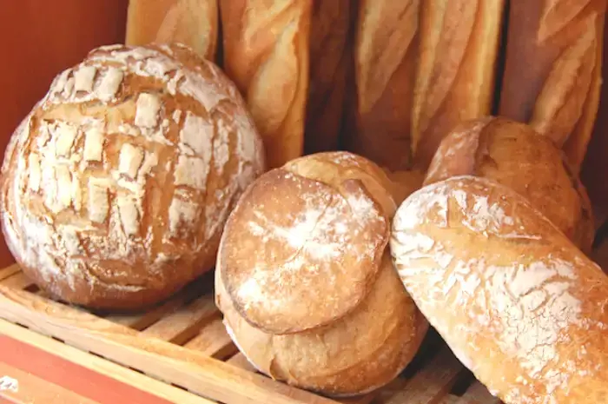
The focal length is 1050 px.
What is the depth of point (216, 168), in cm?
99.9
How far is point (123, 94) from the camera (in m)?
0.988
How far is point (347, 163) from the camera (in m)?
0.924
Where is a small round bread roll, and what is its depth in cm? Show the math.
Pixel: (318, 277)
Edges: (294, 161), (342, 395)
Apparent size = sqrt((342 - 294)^2 + (395 - 161)^2) = 239 px
Real size: about 20.0 cm
Depth = focal length * real size / apparent size = 1050 * 20.0 / 239 = 87.9 cm
